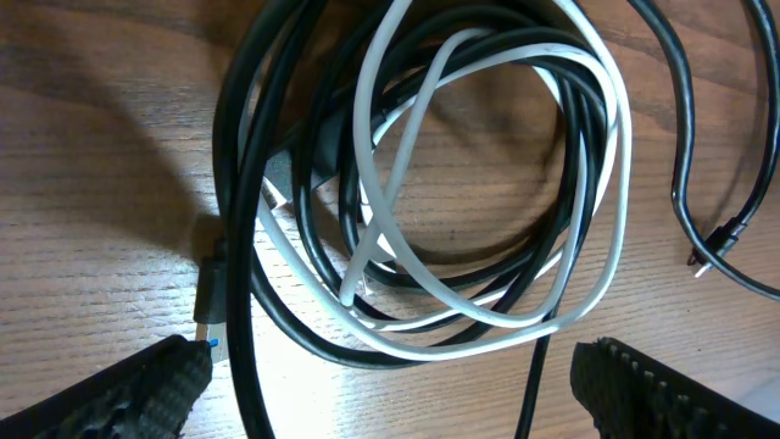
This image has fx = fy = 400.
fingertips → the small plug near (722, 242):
17.9 cm
